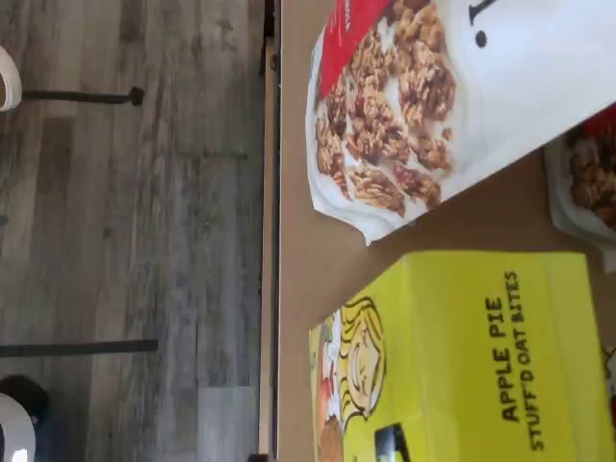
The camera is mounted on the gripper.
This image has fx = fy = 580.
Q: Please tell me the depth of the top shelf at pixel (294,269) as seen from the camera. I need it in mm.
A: 296
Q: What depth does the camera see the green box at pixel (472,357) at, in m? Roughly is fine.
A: 0.14
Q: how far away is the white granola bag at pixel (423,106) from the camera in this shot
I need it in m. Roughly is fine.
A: 0.20
